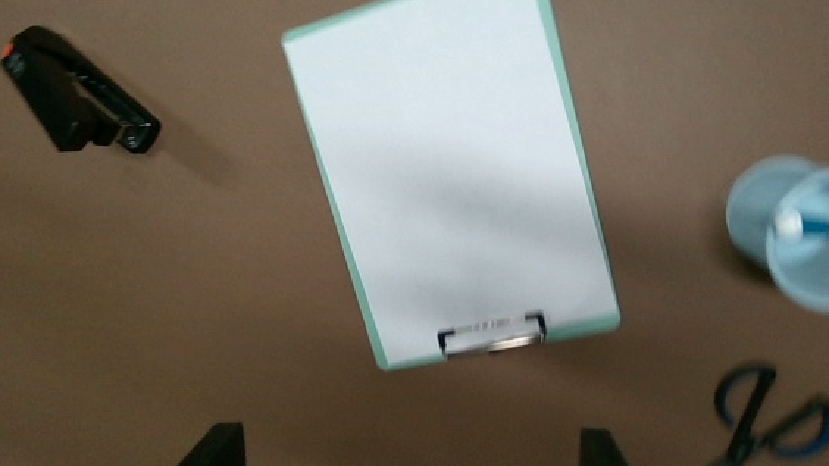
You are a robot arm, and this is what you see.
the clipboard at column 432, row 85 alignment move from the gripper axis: left: 0.004 m and up: 0.146 m
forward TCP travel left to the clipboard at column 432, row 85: 0.325 m
